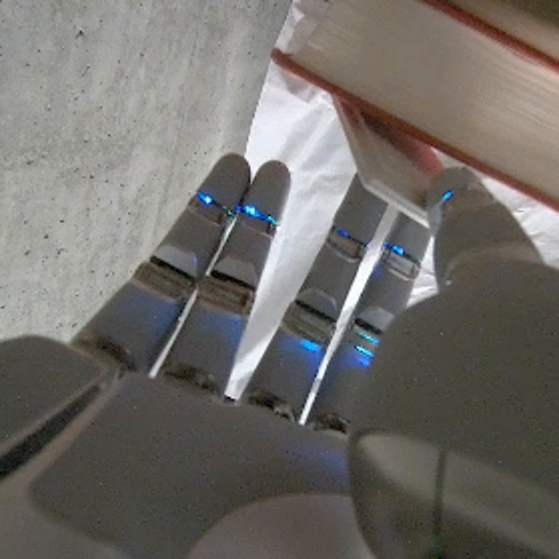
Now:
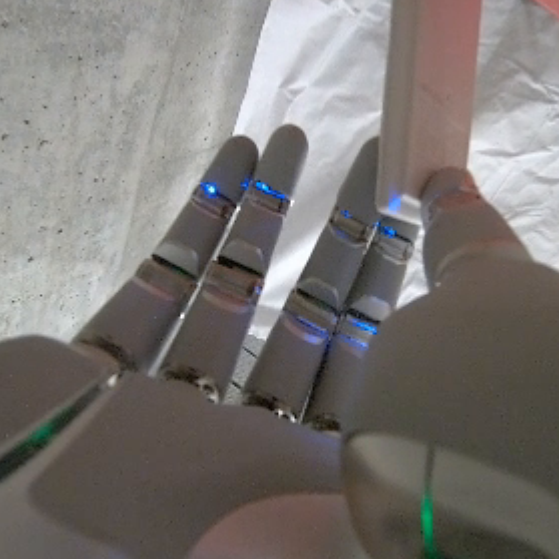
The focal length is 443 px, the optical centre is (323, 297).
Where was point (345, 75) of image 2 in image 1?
[329, 157]
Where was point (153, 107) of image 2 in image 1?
[156, 203]
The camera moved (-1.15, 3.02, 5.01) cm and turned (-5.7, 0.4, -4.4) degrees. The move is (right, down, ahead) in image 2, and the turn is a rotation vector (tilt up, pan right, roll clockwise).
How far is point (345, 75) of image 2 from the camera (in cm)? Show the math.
Match in image 1: (329, 157)
Lens distortion: small, but non-square pixels can throw off triangulation
Estimated depth: about 81.3 cm
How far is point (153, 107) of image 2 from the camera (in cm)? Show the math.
Match in image 1: (156, 203)
Lens distortion: small, but non-square pixels can throw off triangulation
Estimated depth: about 72.2 cm
